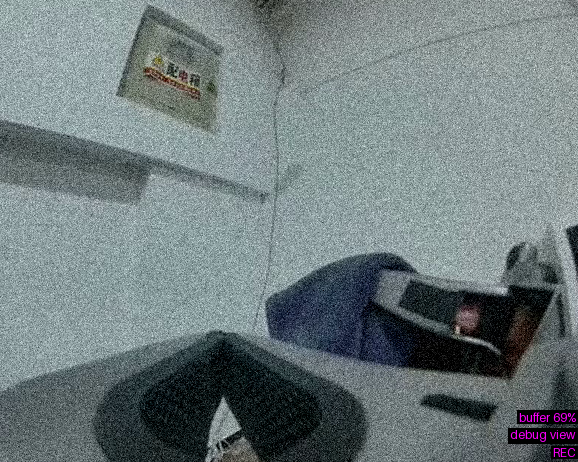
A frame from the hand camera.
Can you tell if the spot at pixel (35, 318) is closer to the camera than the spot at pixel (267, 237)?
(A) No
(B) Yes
B
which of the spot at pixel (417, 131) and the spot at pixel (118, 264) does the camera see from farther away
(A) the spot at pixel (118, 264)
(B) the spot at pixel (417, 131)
B
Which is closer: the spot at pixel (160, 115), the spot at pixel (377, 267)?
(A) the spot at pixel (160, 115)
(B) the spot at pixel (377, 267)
B
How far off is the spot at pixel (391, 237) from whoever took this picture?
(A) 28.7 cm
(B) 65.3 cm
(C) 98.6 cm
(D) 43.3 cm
C
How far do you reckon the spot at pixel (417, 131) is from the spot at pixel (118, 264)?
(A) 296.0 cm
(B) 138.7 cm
B
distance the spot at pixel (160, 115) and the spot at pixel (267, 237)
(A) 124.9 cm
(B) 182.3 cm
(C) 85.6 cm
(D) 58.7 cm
C
